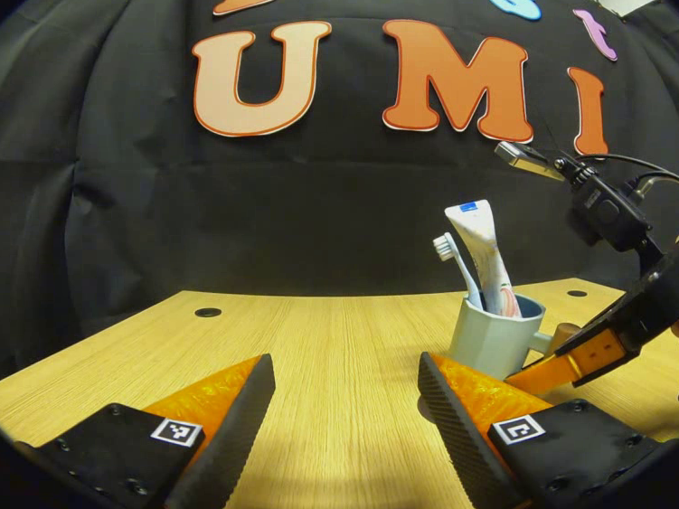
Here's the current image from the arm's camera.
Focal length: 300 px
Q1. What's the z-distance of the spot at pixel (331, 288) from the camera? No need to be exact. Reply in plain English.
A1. It's about 608 millimetres away.

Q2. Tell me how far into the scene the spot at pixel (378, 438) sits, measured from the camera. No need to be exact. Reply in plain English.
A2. Looks like 210 millimetres.

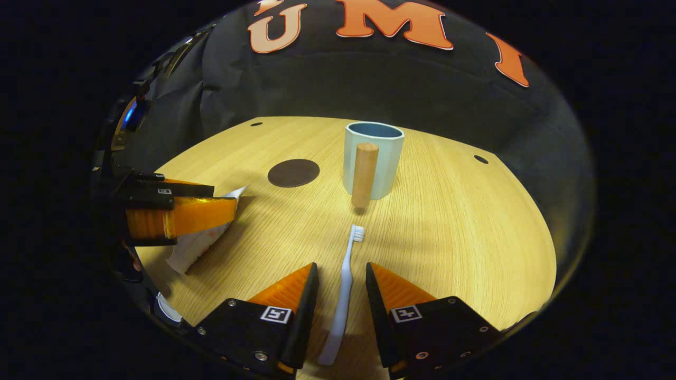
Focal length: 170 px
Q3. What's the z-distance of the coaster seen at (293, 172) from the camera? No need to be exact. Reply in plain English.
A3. It's about 287 millimetres away.

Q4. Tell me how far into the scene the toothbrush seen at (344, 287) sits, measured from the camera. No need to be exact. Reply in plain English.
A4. Looks like 134 millimetres.

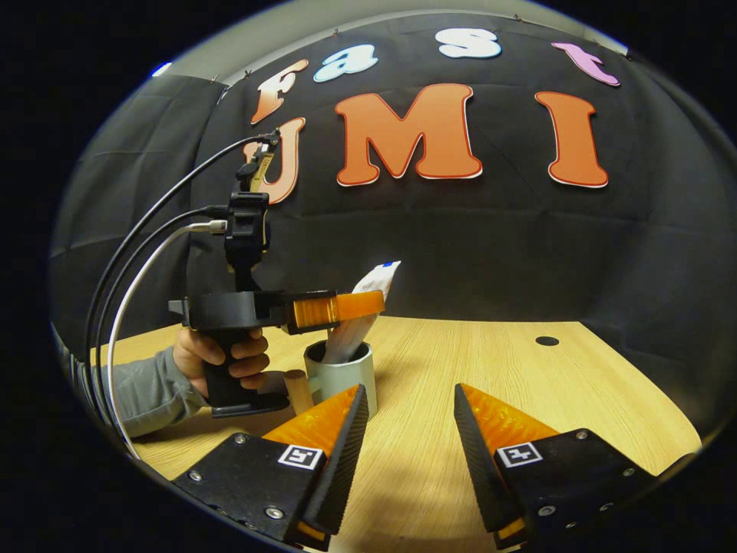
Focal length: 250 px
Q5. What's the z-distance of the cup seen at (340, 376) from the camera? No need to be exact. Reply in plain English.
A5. It's about 238 millimetres away.

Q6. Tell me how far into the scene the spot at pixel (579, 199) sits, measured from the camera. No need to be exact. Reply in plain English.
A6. Looks like 393 millimetres.

